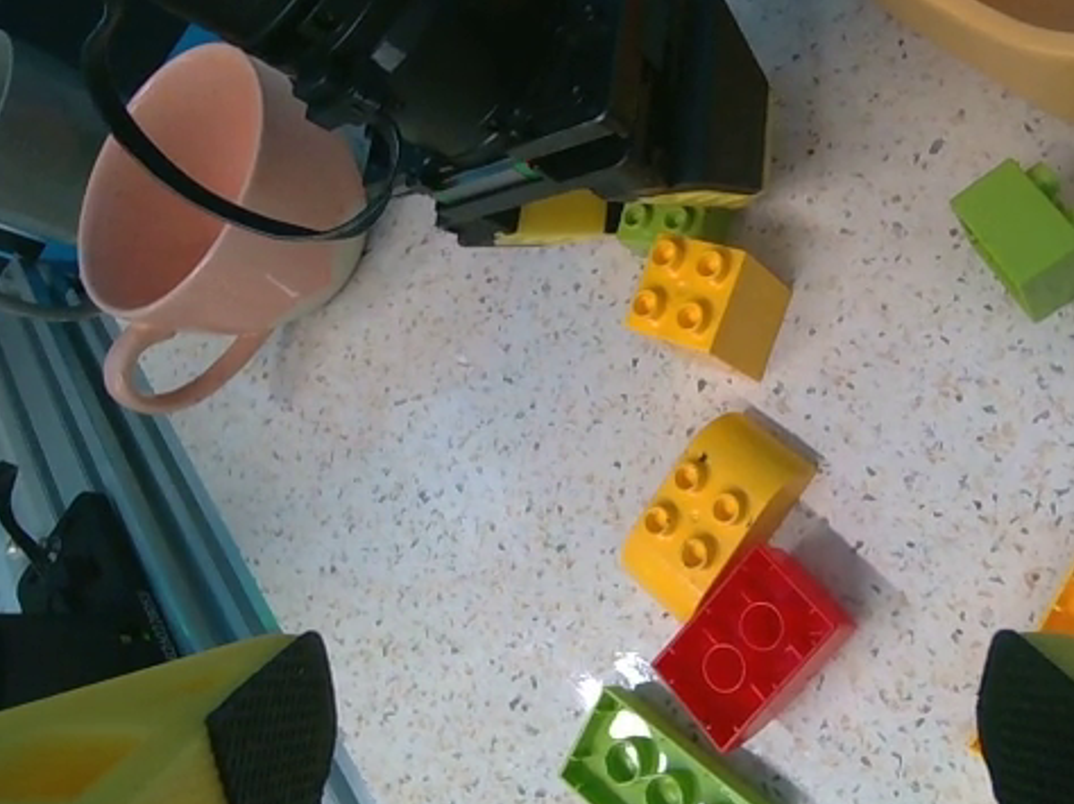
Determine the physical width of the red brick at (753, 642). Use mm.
Around 34 mm across.

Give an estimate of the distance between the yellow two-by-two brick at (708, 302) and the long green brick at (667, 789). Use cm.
Straight line: 14.2 cm.

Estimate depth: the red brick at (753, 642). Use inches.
Approximately 9.5 in.

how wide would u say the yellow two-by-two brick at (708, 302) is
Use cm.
Around 3.1 cm across.

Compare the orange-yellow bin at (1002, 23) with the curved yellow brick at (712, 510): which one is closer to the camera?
That's the orange-yellow bin.

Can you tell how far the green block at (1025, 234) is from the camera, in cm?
Close to 22.3 cm.

